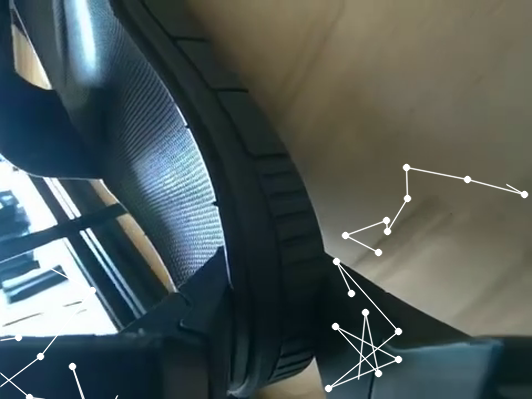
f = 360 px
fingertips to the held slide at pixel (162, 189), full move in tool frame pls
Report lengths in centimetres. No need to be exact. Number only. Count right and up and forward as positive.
-5, 0, 6
